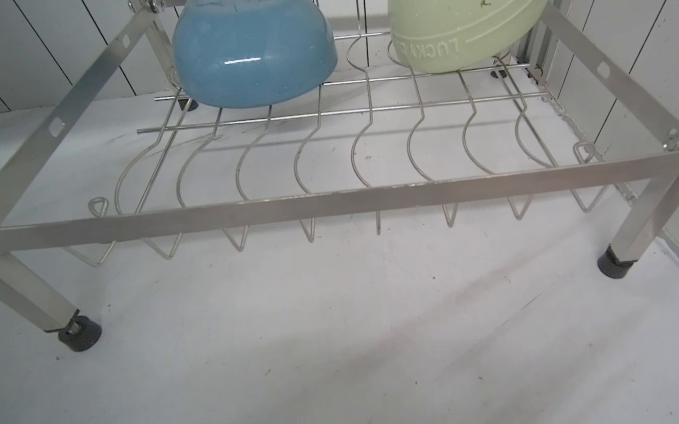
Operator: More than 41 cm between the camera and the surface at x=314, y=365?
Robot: No
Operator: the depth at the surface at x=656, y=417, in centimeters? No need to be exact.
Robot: 13 cm or so.
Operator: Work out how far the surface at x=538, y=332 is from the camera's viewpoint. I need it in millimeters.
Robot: Somewhere near 171 mm.
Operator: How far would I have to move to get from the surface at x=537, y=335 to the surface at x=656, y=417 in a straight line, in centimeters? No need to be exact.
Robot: It's about 6 cm.
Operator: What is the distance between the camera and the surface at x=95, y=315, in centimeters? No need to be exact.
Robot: 22 cm.
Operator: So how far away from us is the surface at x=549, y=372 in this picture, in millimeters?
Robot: The depth is 156 mm.
